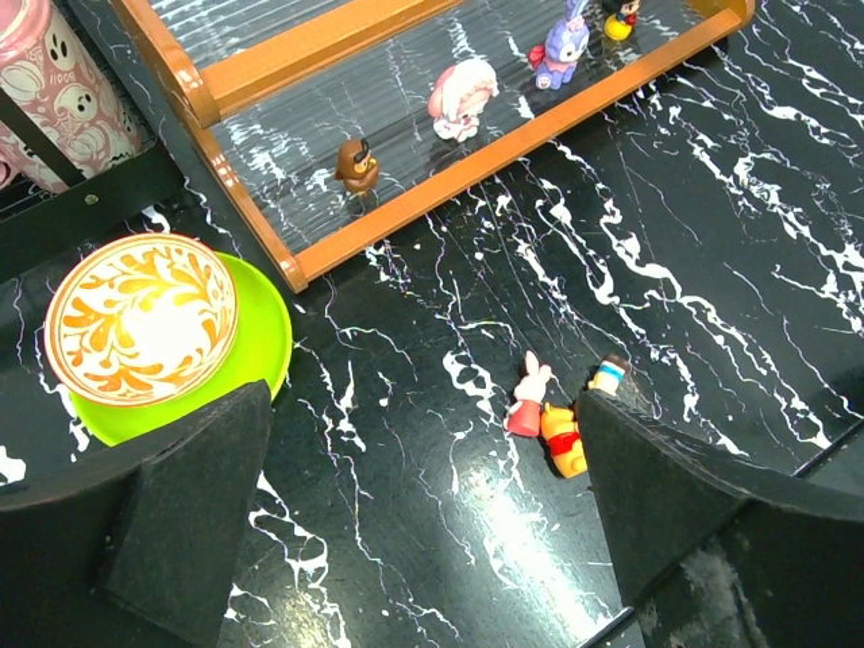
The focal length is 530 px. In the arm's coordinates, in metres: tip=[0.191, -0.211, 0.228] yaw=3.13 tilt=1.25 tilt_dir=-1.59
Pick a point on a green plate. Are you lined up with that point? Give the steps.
Green plate: pixel (259, 354)
Spot straight below the gripper: (415, 479)
Offset right in the image ≈ -0.113 m
Offset up in the image ≈ 0.082 m
Image right, in the arm's axes = (cos(yaw), sin(yaw)) = (cos(3.13), sin(3.13)) = (-1.000, 0.012)
Image up, in the arm's axes = (-sin(yaw), cos(yaw)) = (-0.012, -1.000)
Move = offset right × image right + offset up × image up = -0.113 × (-1.000, 0.012) + 0.082 × (-0.012, -1.000) = (0.112, -0.083) m
Target = tip + move = (0.191, -0.211) + (0.112, -0.083) = (0.303, -0.294) m
Length of the move = √(0.112² + (-0.083)²) = 0.139 m
Lined up (within 0.02 m)? 0.139 ≥ 0.02, so no
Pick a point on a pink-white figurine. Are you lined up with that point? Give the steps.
Pink-white figurine: pixel (466, 87)
Spot straight below the gripper: (415, 479)
Offset right in the image ≈ 0.028 m
Offset up in the image ≈ 0.264 m
Image right, in the arm's axes = (cos(yaw), sin(yaw)) = (cos(3.13), sin(3.13)) = (-1.000, 0.012)
Image up, in the arm's axes = (-sin(yaw), cos(yaw)) = (-0.012, -1.000)
Move = offset right × image right + offset up × image up = 0.028 × (-1.000, 0.012) + 0.264 × (-0.012, -1.000) = (-0.031, -0.264) m
Target = tip + move = (0.191, -0.211) + (-0.031, -0.264) = (0.160, -0.475) m
Length of the move = √((-0.031)² + (-0.264)²) = 0.266 m
Lined up (within 0.02 m)? 0.266 ≥ 0.02, so no
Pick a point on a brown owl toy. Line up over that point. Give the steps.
Brown owl toy: pixel (358, 169)
Spot straight below the gripper: (415, 479)
Offset right in the image ≈ -0.047 m
Offset up in the image ≈ 0.204 m
Image right, in the arm's axes = (cos(yaw), sin(yaw)) = (cos(3.13), sin(3.13)) = (-1.000, 0.012)
Image up, in the arm's axes = (-sin(yaw), cos(yaw)) = (-0.012, -1.000)
Move = offset right × image right + offset up × image up = -0.047 × (-1.000, 0.012) + 0.204 × (-0.012, -1.000) = (0.045, -0.205) m
Target = tip + move = (0.191, -0.211) + (0.045, -0.205) = (0.236, -0.416) m
Length of the move = √(0.045² + (-0.205)²) = 0.210 m
Already lined up (within 0.02 m)? 0.210 ≥ 0.02, so no
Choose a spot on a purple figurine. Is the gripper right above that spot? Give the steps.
Purple figurine: pixel (554, 60)
Spot straight below the gripper: (415, 479)
Offset right in the image ≈ 0.101 m
Offset up in the image ≈ 0.320 m
Image right, in the arm's axes = (cos(yaw), sin(yaw)) = (cos(3.13), sin(3.13)) = (-1.000, 0.012)
Image up, in the arm's axes = (-sin(yaw), cos(yaw)) = (-0.012, -1.000)
Move = offset right × image right + offset up × image up = 0.101 × (-1.000, 0.012) + 0.320 × (-0.012, -1.000) = (-0.105, -0.319) m
Target = tip + move = (0.191, -0.211) + (-0.105, -0.319) = (0.086, -0.530) m
Length of the move = √((-0.105)² + (-0.319)²) = 0.336 m
Lined up (within 0.02 m)? 0.336 ≥ 0.02, so no
